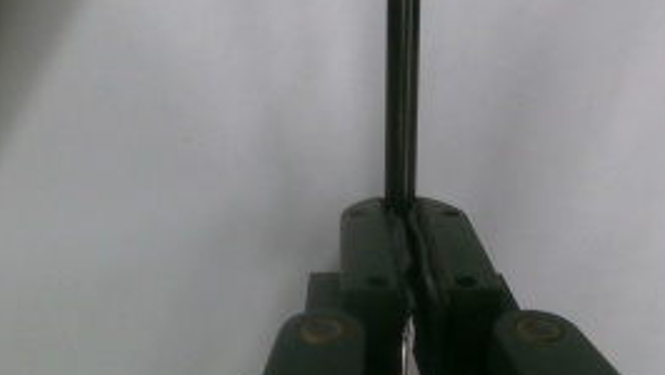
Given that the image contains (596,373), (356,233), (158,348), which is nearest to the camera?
(596,373)

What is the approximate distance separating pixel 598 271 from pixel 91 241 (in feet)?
0.402

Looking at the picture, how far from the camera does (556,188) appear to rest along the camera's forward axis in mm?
136

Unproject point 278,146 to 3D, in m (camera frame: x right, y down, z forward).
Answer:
(-0.012, -0.009, 0.126)

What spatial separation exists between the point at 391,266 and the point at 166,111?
0.067 metres

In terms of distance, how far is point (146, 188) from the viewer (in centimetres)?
12.1

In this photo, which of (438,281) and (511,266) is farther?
(511,266)

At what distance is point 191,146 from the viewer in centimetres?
12.3

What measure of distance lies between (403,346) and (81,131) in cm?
8.5

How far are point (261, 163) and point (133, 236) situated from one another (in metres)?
0.032

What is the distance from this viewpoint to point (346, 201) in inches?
5.02

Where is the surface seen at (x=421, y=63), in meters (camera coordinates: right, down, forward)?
(0.022, -0.030, 0.132)

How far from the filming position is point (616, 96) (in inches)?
5.49

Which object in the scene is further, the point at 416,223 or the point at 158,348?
the point at 158,348

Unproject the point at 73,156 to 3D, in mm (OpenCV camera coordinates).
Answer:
(-56, -7, 119)

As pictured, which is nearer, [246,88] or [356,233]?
[356,233]

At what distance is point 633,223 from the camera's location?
13.8 cm

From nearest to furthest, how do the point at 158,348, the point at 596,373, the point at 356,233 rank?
the point at 596,373 → the point at 356,233 → the point at 158,348

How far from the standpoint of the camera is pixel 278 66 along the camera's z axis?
12.7 cm

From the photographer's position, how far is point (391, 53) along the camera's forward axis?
0.097m

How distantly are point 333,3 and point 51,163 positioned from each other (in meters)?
0.073

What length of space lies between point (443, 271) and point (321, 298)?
20 mm

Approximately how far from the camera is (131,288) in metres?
0.120
